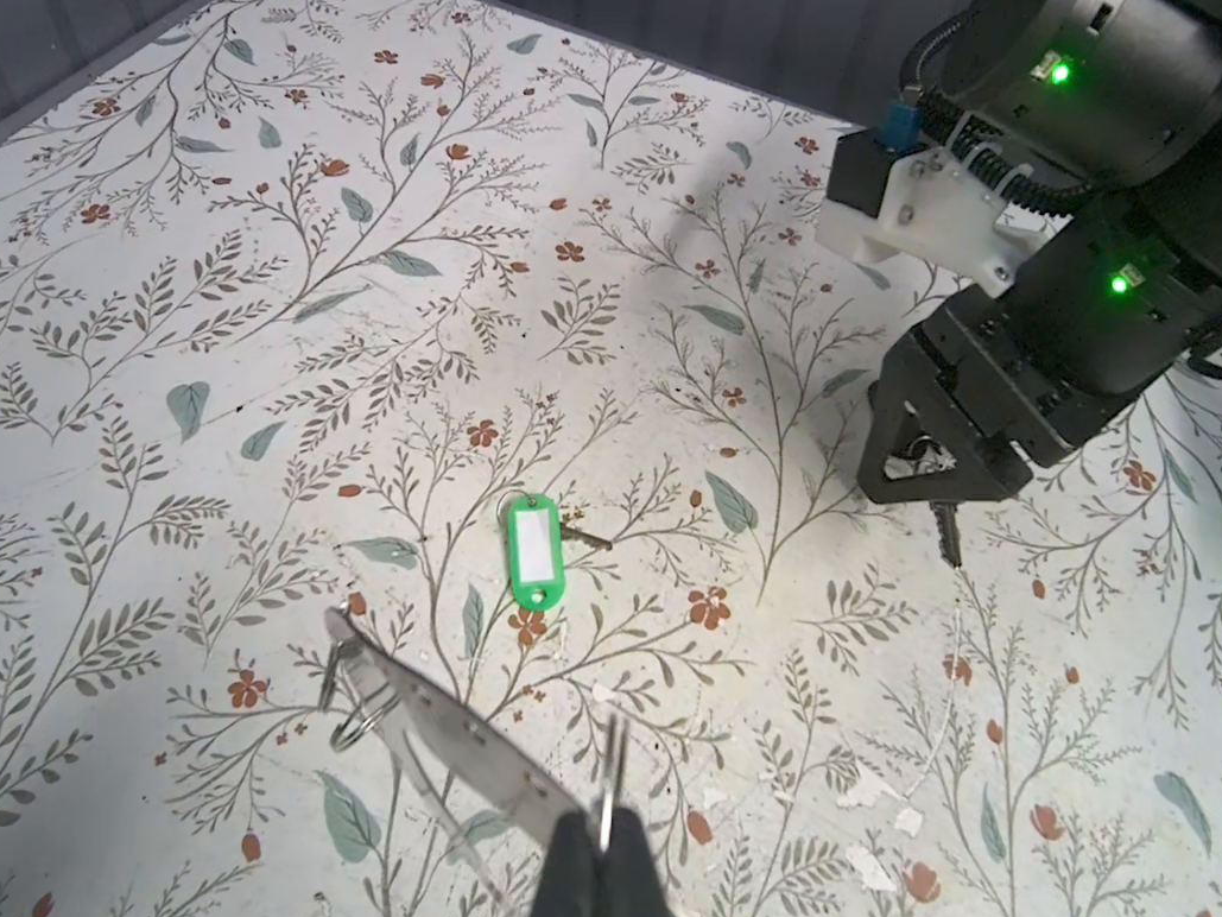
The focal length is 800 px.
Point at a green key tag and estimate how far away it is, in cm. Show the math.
Pixel: (533, 514)
Edge pixels: (529, 494), (540, 611)
Span in the image = √((540 - 529)² + (611 - 494)²) = 118 px
True span ≈ 4.7 cm
Distance from the camera = focal length · true span / span in the image = 800 · 4.7 / 118 = 31.9 cm
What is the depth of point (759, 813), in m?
0.290
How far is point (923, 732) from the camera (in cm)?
31.3
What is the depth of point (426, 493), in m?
0.353
